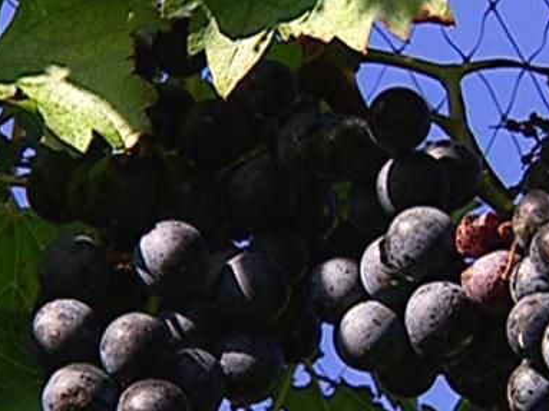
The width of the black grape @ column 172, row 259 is 1.5 centimeters.
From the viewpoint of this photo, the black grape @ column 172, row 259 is 68.9 centimeters away.
